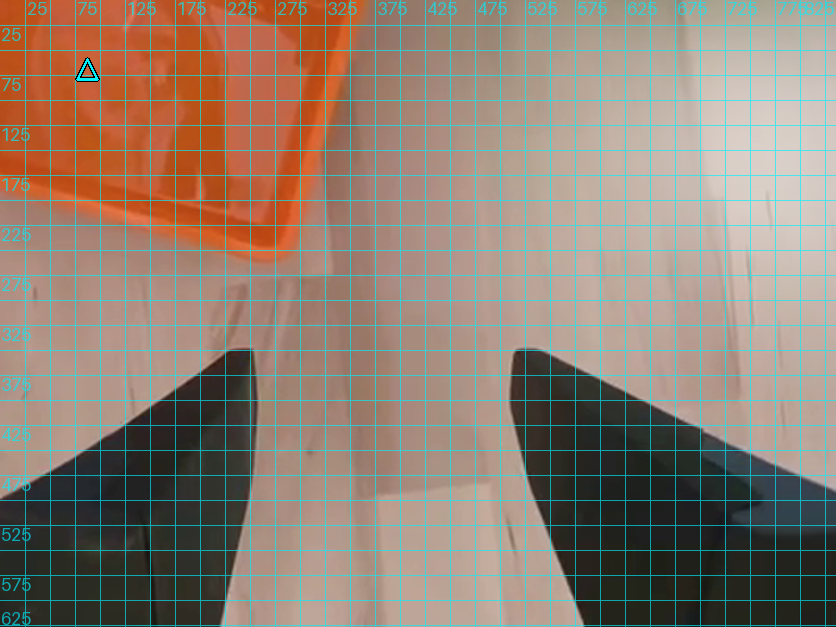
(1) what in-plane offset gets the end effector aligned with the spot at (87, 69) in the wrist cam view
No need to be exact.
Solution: Left 10 cm / up 4 cm
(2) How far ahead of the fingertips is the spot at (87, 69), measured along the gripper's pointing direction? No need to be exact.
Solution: ~15 cm
